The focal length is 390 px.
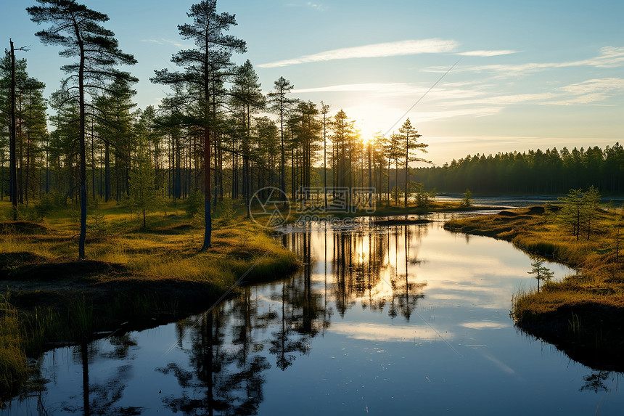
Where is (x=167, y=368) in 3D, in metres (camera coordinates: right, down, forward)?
(-4.01, 4.44, 10.83)

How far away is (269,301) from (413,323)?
20.7 ft

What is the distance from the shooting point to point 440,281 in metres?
21.1

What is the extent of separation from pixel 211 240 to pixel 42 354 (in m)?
16.5

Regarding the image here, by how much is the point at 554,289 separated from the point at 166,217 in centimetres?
3624

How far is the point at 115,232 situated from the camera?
30.1 metres

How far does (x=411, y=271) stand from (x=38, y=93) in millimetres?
49817

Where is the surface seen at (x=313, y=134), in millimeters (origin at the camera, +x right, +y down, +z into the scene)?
(169, -11363, 60656)

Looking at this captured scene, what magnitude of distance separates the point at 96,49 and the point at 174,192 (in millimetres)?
51126

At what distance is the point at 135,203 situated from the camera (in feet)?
111

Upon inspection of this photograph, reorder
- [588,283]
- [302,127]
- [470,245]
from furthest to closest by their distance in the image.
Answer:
[302,127] → [470,245] → [588,283]

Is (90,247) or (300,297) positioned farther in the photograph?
(90,247)

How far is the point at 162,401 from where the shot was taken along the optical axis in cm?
912

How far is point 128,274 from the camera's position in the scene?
1736 cm

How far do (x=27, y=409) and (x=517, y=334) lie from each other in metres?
14.1

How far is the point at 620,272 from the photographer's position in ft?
56.6

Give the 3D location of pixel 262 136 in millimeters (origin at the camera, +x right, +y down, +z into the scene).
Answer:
(-6254, -9038, 49219)

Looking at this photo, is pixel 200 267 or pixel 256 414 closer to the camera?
pixel 256 414

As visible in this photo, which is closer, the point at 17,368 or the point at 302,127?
the point at 17,368

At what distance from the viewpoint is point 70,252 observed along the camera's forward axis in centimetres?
2141

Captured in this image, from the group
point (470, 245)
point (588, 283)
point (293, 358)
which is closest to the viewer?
point (293, 358)

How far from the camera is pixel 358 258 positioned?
27328 millimetres

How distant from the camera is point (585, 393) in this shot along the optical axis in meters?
9.49
